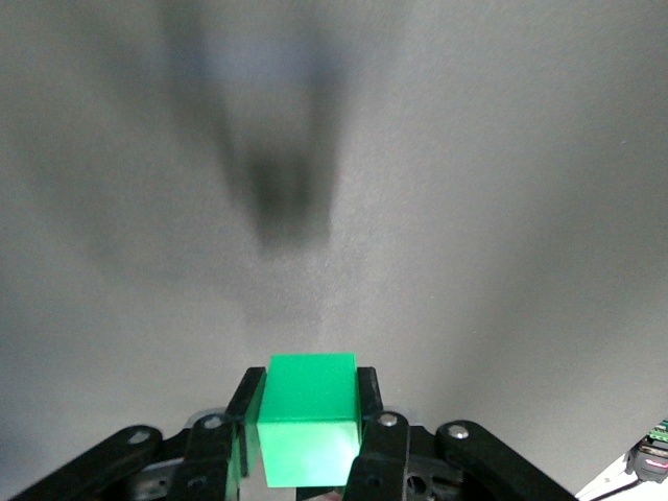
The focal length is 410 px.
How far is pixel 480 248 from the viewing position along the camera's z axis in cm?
21.8

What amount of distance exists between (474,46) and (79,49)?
14.9 cm

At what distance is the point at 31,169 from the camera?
0.17 meters

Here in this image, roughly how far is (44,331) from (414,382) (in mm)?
238

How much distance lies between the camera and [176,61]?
0.504ft

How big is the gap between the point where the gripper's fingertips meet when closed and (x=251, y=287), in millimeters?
84

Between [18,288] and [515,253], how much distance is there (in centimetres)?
27.0

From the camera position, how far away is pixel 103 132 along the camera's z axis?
6.60 inches

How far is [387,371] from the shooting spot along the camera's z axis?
0.28 metres

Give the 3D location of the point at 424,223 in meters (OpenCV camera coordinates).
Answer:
(0.044, -0.016, 0.206)

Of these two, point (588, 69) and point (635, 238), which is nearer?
point (588, 69)

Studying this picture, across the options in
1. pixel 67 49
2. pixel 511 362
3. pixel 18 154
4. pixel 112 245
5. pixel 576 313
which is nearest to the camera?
pixel 67 49

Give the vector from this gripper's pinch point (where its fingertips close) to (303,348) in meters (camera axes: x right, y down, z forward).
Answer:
(-0.011, -0.003, 0.095)

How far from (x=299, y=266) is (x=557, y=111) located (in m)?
0.14

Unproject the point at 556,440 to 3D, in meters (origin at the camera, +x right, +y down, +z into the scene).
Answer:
(0.193, 0.163, 0.352)

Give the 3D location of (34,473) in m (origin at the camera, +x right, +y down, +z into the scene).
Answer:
(-0.253, 0.183, 0.337)

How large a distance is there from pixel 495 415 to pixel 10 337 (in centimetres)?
34.0

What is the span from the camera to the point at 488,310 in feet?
0.81

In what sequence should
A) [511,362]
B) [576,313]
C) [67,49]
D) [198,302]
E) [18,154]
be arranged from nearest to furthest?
1. [67,49]
2. [18,154]
3. [198,302]
4. [576,313]
5. [511,362]

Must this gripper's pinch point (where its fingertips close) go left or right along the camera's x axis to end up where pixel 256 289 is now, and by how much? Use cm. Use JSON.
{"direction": "left", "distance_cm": 3.5}

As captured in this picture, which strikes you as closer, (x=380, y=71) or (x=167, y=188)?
(x=380, y=71)

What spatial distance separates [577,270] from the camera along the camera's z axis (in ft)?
0.76

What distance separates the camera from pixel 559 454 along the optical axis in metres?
0.37

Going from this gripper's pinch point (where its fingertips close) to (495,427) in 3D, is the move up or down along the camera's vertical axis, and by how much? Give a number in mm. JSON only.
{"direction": "down", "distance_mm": 81}

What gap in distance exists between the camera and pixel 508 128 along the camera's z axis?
178 millimetres

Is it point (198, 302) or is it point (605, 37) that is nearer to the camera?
point (605, 37)

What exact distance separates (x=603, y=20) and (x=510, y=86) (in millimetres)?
38
